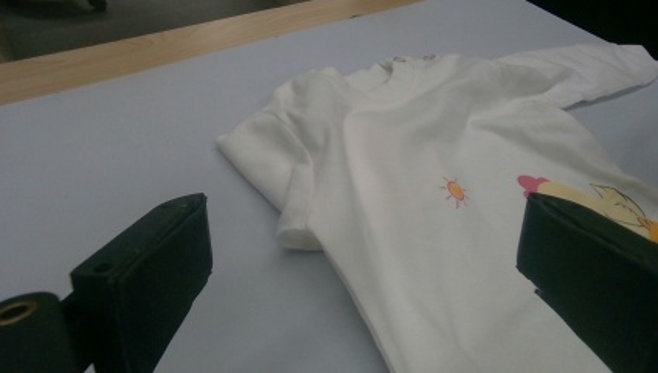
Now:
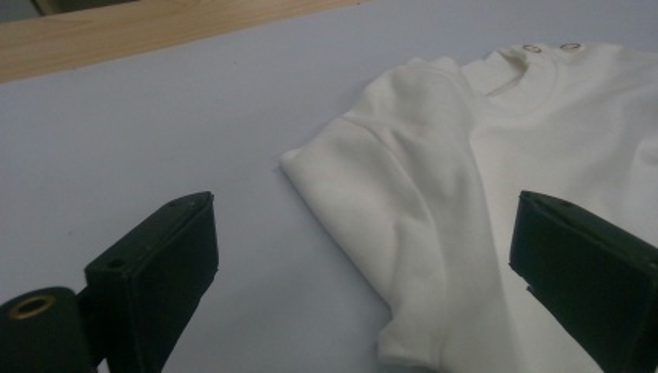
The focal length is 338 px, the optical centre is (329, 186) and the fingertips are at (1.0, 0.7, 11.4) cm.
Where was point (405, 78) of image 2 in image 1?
[300, 82]
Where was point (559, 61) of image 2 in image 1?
[416, 67]
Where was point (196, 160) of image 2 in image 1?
[156, 148]
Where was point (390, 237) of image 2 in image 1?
[286, 176]
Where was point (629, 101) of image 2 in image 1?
[463, 90]
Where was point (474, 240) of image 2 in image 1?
[331, 164]
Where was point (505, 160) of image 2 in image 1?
[368, 128]
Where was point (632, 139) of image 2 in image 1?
[464, 113]
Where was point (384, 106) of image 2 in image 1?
[286, 100]
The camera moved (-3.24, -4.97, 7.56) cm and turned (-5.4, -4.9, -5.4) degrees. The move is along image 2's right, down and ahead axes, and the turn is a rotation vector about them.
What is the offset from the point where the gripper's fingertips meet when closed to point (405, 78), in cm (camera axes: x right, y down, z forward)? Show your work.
In image 1: (300, 82)
Lens distortion: small
Without the rotation = (300, 82) rotated by (5.4, 4.9, 5.4) degrees = (340, 45)
Disparity in x = 340 - 405 = -65 px
Pixels from centre = 340 - 329 = 11 px
Depth = (focal length · move right - pixels from centre · move ahead) / disparity = (338 · (-3.24) - 11 · 7.56) / (-65) = (-1095.12 - 83.16) / (-65) = -1178.28 / (-65) = 18.1 cm
Right of the camera = (x - centre x) · depth / focal length = (405 - 329) · 18.1 / 338 = 4.1 cm
Down from the camera = (y - centre y) · depth / focal length = (78 - 186) · 18.1 / 338 = -5.8 cm
Offset = (right, down, depth) - fingertips = (4.1, -5.8, 18.1) - (1.0, 0.7, 11.4) = (3.1, -6.5, 6.7) cm
Would closing now pinch that exact spot? no
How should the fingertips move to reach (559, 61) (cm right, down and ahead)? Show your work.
In image 1: (416, 67)
Lens distortion: small
Without the rotation = (416, 67) rotated by (5.4, 4.9, 5.4) degrees = (465, 37)
Disparity in x = 465 - 559 = -94 px
Pixels from centre = 465 - 329 = 136 px
Depth = (focal length · move right - pixels from centre · move ahead) / disparity = (338 · (-3.24) - 136 · 7.56) / (-94) = (-1095.12 - 1028.16) / (-94) = -2123.28 / (-94) = 22.6 cm
Right of the camera ≈ 15.5 cm
Down from the camera ≈ -8.5 cm
Offset = (right, down, depth) - fingertips = (15.5, -8.5, 22.6) - (1.0, 0.7, 11.4) = (14.5, -9.2, 11.2) cm
Would closing now pinch that exact spot? no
